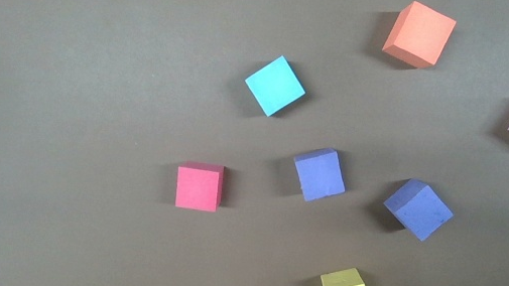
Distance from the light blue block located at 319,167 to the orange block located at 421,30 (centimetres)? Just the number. 22.3
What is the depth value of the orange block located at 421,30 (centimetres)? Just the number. 50.6
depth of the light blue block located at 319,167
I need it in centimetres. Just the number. 54.8
